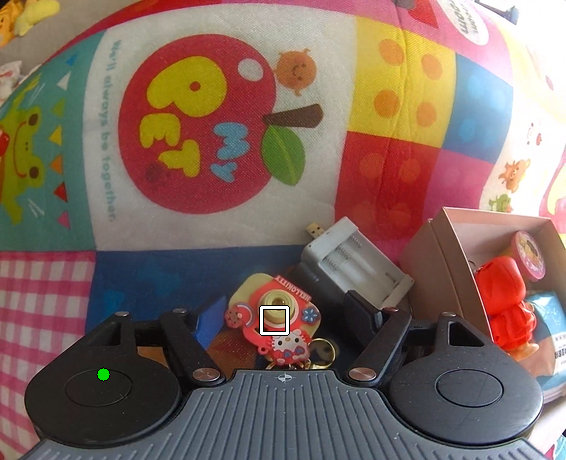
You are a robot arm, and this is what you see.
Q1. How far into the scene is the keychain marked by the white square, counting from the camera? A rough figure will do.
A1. 15 centimetres.

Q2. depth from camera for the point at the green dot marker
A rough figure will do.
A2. 5 centimetres.

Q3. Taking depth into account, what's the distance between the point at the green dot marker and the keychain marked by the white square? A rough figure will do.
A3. 11 centimetres.

